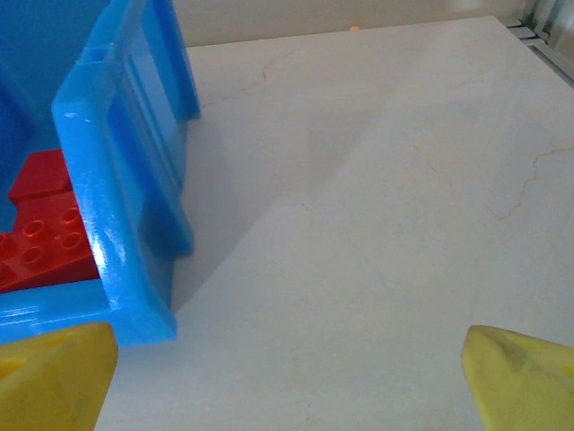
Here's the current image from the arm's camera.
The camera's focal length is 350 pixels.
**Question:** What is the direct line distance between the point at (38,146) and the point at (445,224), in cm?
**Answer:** About 30.0 cm

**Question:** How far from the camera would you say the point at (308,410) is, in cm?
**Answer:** About 14.4 cm

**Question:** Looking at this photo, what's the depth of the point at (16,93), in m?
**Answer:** About 0.274 m

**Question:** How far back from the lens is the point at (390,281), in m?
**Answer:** About 0.179 m

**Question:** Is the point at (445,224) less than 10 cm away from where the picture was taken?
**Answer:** Nope

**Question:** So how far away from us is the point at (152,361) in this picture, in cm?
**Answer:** About 16.2 cm

